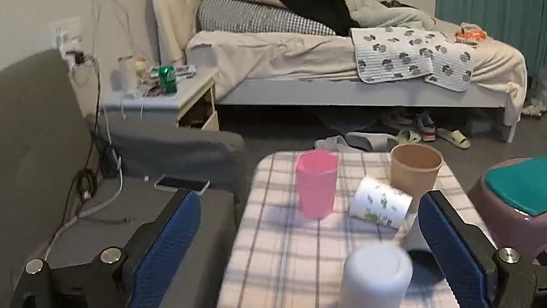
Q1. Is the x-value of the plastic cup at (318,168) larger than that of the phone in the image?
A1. yes

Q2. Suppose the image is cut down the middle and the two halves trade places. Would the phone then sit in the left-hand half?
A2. no

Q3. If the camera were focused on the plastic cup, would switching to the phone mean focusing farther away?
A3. yes

